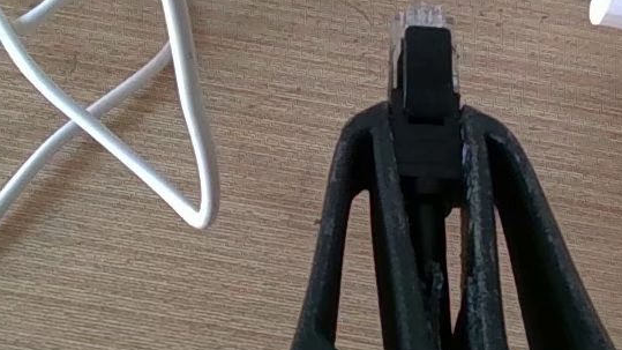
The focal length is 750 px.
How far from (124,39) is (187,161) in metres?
0.04

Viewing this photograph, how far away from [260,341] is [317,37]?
0.240 ft

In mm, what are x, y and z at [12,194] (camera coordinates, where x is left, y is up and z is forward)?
(60, -4, 155)

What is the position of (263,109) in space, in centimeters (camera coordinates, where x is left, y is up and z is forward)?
(1.0, 1.5, 16.9)

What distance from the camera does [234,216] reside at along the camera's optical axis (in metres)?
0.16

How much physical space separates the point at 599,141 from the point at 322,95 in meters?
0.07

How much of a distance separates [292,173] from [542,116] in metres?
0.06

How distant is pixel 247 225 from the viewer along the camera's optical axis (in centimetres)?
15.7

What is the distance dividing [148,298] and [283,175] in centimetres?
3.8

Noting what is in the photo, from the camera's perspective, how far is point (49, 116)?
165 mm

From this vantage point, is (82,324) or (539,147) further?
(539,147)

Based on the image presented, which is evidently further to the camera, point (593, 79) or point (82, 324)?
point (593, 79)

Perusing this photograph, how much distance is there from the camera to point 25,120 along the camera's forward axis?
164mm

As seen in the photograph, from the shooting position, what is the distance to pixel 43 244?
153mm

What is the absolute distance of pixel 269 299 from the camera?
0.493 ft

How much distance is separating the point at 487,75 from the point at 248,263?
0.238 ft

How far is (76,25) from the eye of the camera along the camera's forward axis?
0.18 metres

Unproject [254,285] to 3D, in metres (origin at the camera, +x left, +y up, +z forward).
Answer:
(0.011, -0.022, 0.151)

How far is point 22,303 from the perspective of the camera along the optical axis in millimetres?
148

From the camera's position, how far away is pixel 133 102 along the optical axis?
0.17 meters
